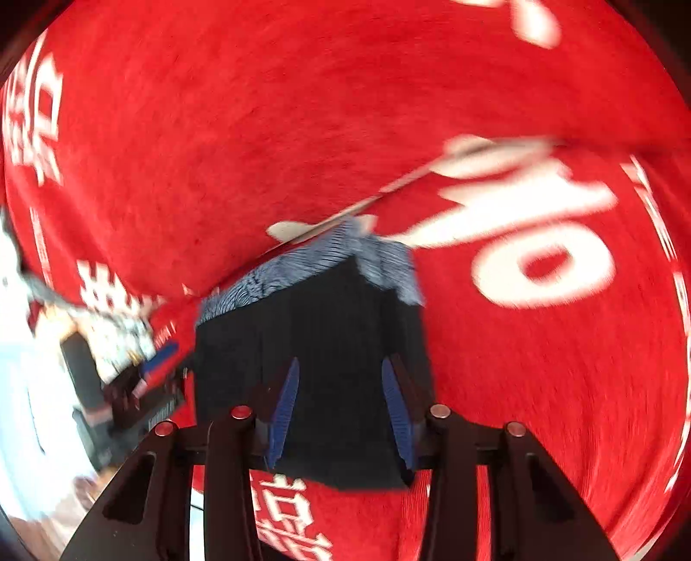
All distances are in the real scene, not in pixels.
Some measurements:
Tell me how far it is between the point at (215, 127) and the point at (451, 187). approximately 8 inches
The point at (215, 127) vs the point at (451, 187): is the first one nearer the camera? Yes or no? yes
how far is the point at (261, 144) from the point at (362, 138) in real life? approximately 3 inches
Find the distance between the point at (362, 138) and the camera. approximately 7 inches
